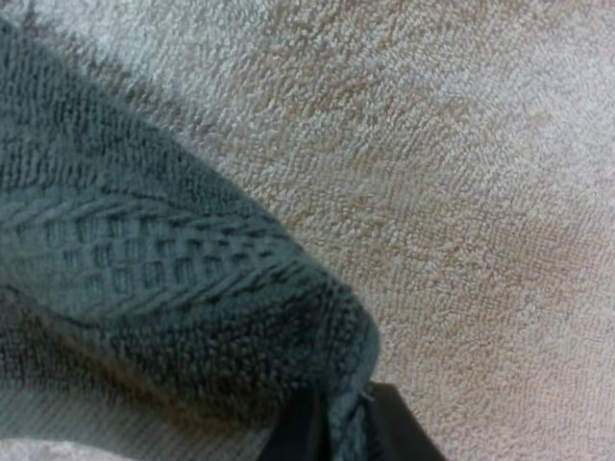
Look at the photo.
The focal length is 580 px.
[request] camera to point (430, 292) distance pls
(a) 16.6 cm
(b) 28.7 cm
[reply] (a)
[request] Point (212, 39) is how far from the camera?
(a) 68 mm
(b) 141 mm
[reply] (b)
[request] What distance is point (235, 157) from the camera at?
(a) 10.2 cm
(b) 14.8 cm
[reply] (b)
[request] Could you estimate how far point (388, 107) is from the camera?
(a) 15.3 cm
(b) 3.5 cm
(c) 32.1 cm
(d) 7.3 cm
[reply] (a)
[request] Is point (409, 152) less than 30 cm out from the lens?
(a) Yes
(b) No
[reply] (a)
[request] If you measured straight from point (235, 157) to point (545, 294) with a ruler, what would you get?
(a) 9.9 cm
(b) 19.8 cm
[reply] (a)
